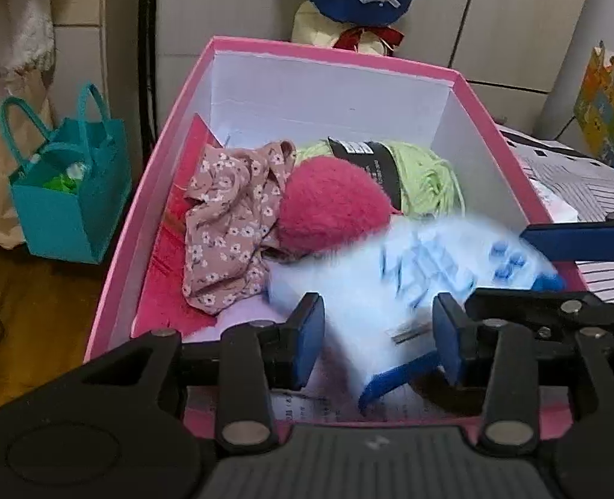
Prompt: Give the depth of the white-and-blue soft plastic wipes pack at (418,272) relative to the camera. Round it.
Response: 18 centimetres

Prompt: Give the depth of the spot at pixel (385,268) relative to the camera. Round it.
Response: 18 centimetres

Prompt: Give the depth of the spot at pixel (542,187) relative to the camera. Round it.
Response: 40 centimetres

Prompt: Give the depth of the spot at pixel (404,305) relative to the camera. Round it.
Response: 17 centimetres

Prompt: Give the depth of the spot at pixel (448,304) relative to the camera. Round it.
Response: 13 centimetres

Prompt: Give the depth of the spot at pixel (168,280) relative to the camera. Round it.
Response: 21 centimetres

